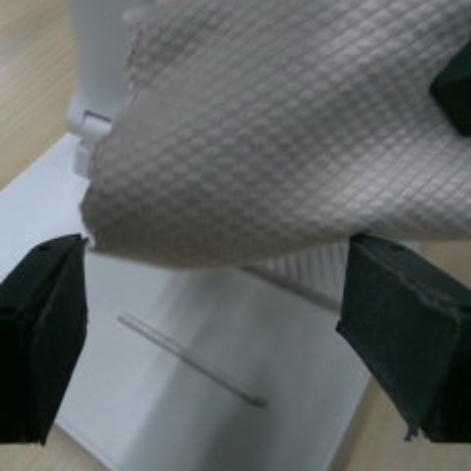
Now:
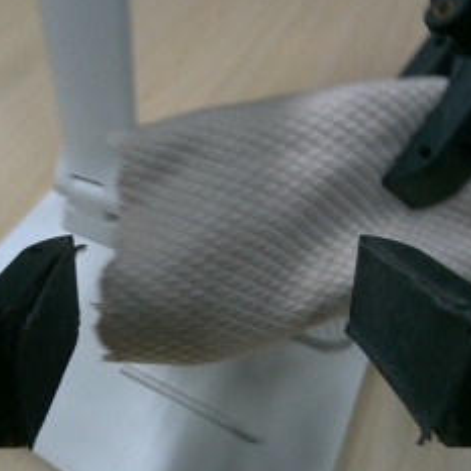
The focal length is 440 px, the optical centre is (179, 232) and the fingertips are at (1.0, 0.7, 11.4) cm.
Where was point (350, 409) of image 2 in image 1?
[366, 378]
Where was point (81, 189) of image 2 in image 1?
[94, 126]
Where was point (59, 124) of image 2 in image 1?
[75, 53]
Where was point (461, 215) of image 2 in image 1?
out of view
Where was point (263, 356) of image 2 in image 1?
[270, 310]
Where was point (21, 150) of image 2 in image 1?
[41, 96]
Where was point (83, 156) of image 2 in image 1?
[98, 88]
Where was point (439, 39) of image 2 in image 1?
out of view
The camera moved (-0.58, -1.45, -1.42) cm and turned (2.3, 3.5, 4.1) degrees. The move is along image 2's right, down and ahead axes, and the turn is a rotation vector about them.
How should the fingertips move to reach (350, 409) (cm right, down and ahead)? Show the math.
In image 1: (366, 378)
Lens distortion: small
With the camera's turn undone = (366, 378) rotated by (-2.3, -3.5, -4.1) degrees = (348, 381)
Shift in y = 381 − 409 = -28 px
Pixels from centre = 381 − 232 = 149 px
Depth = (focal length × move down − pixels from centre × move ahead) ÷ shift = (440 × (-1.45) − 149 × (-1.42)) ÷ (-28) = (-638 − (-211.58)) ÷ (-28) = -426.42 ÷ (-28) = 15.2 cm
Right of the camera = (x − centre x) × depth ÷ focal length = (350 − 179) × 15.2 ÷ 440 = 5.9 cm
Down from the camera = (y − centre y) × depth ÷ focal length = (409 − 232) × 15.2 ÷ 440 = 6.1 cm
From the fingertips = (right, down, depth) − fingertips = (5.9, 6.1, 15.2) − (1.0, 0.7, 11.4) = (4.9, 5.4, 3.8) cm
Would the fingertips close on that exact spot? no
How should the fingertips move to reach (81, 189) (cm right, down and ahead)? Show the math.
In image 1: (94, 126)
Lens distortion: small
With the camera's turn undone = (94, 126) rotated by (-2.3, -3.5, -4.1) degrees = (60, 150)
Shift in y = 150 − 189 = -39 px
Pixels from centre = 150 − 232 = -82 px
Depth = (focal length × move down − pixels from centre × move ahead) ÷ shift = (440 × (-1.45) − (-82) × (-1.42)) ÷ (-39) = (-638 − 116.44) ÷ (-39) = -754.44 ÷ (-39) = 19.3 cm
Right of the camera = (x − centre x) × depth ÷ focal length = (81 − 179) × 19.3 ÷ 440 = -4.3 cm
Down from the camera = (y − centre y) × depth ÷ focal length = (189 − 232) × 19.3 ÷ 440 = -1.9 cm
From the fingertips = (right, down, depth) − fingertips = (-4.3, -1.9, 19.3) − (1.0, 0.7, 11.4) = (-5.3, -2.6, 7.9) cm
Would the fingertips close on that exact spot? no
